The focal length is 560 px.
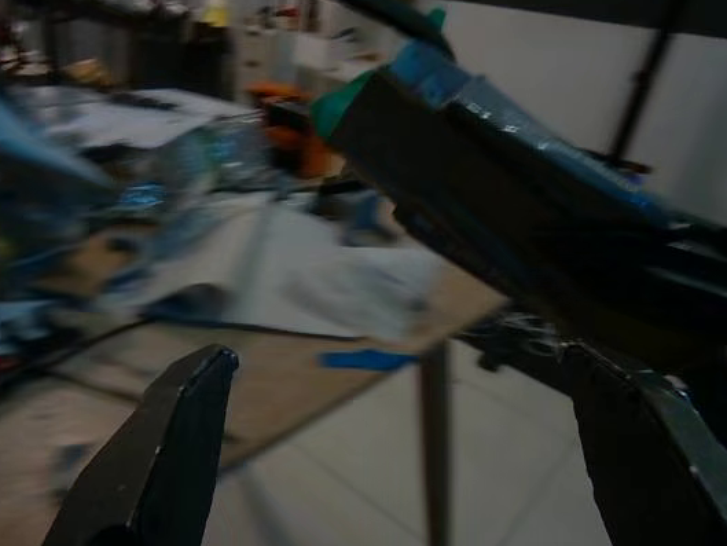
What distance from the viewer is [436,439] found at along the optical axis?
27.71 inches

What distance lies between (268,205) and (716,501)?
0.492m

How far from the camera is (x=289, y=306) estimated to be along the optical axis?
0.403 m

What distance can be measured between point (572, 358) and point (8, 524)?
0.240 metres

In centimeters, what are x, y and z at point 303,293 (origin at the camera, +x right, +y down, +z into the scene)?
(-4.6, 1.6, 41.8)

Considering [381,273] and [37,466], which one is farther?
[381,273]

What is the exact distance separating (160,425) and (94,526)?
0.016 m

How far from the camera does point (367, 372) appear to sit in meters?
0.354

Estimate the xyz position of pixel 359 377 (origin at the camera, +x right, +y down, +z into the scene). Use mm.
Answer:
(-3, 66, 349)

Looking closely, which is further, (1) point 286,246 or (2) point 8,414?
(1) point 286,246

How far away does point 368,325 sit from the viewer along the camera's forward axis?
39.5cm

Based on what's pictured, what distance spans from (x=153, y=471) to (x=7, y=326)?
1.060 ft

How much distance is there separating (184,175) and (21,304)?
20.3cm

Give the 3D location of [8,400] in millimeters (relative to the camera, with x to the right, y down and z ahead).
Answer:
(-190, 68, 290)

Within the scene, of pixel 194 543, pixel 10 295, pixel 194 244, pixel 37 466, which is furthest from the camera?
pixel 194 244

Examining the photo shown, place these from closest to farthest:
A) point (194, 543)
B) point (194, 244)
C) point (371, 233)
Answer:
1. point (194, 543)
2. point (194, 244)
3. point (371, 233)

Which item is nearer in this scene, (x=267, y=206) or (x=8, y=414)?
(x=8, y=414)

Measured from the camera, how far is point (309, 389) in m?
0.332

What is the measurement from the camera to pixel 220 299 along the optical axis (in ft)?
1.279

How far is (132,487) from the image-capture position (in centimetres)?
6.6

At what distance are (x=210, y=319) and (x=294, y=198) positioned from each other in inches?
8.90

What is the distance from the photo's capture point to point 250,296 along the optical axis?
405 mm

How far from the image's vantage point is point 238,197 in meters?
0.543
